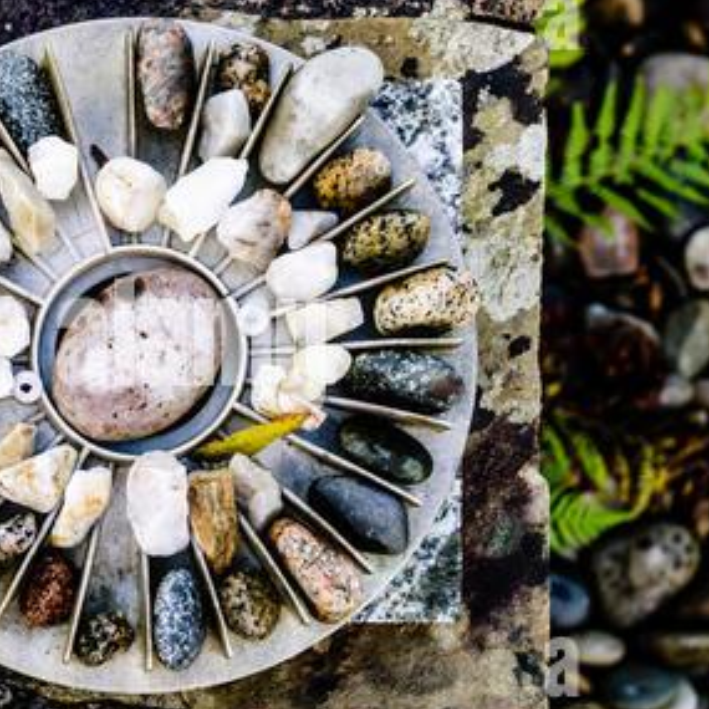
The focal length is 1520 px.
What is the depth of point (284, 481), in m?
0.748
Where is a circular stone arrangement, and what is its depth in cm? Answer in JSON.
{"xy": [50, 294], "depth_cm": 73.8}
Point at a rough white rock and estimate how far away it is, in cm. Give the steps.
Pixel: (317, 108)
Edges: (262, 175), (369, 50)
Size in pixels = sqrt((369 - 262)^2 + (175 - 50)^2) = 165 px
Real size: about 8.0 cm
Distance from the camera = focal length * real size / size in pixels = 1520 * 8.0 / 165 = 73.7 cm
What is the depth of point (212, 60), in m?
0.746
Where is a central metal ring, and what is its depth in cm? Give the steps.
Pixel: (105, 274)
Edges: (58, 279), (220, 424)
Size in pixels = sqrt((220 - 58)^2 + (424 - 279)^2) = 217 px
Real size: about 10.7 cm
Distance from the camera = focal length * real size / size in pixels = 1520 * 10.7 / 217 = 74.9 cm
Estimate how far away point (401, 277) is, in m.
0.739
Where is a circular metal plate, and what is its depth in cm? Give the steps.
Pixel: (115, 548)
Edges: (65, 682), (135, 21)
Size in pixels = sqrt((135 - 65)^2 + (682 - 21)^2) = 665 px
Real size: about 32.5 cm
Distance from the camera = focal length * real size / size in pixels = 1520 * 32.5 / 665 = 74.3 cm
